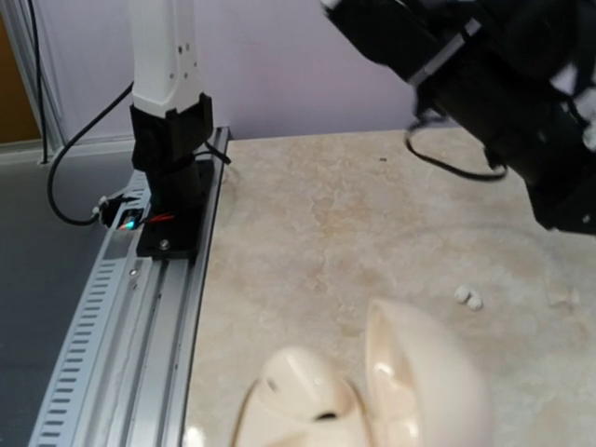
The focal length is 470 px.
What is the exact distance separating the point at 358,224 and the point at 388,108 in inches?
11.56

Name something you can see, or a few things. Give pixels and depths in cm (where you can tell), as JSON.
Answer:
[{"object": "metal rail", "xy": [140, 307], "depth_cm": 45.6}, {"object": "small earbud", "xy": [466, 296], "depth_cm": 43.8}, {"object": "case", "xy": [372, 391]}]

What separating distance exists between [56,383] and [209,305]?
160mm

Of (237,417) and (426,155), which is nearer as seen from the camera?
(237,417)

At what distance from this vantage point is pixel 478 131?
0.30 meters

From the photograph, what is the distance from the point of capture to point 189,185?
553 mm

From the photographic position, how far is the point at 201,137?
52.2cm

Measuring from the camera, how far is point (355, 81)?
0.72 metres

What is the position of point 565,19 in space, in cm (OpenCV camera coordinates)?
(14.9, -11.2, 22.7)

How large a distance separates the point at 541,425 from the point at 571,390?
4.6 centimetres

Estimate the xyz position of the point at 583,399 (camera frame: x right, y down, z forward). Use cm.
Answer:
(23.9, 14.4, 34.2)

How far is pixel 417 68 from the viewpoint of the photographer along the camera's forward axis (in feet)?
0.93

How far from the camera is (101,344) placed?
420 mm

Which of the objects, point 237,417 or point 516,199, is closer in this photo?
point 237,417

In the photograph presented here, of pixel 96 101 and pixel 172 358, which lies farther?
pixel 96 101

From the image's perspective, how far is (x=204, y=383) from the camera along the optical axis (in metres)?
0.39

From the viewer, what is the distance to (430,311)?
1.417 ft

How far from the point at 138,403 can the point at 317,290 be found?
0.649 feet
